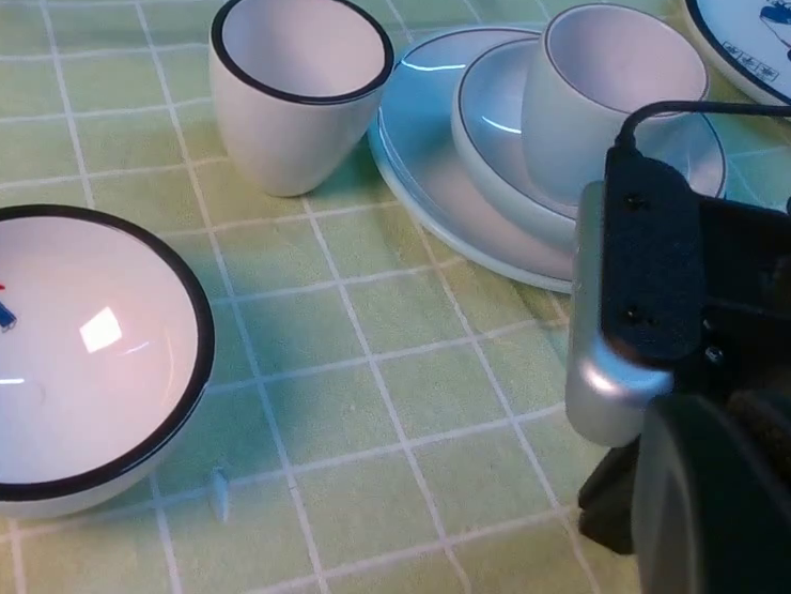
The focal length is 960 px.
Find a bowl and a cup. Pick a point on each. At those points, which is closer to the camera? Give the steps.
Bowl: pixel (31, 351), depth ≈ 36.0 cm
Cup: pixel (301, 55), depth ≈ 43.6 cm
Comparison: 36.0 < 43.6
Closer: bowl
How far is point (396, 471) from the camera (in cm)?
36.8
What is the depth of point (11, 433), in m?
0.34
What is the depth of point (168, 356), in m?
0.34
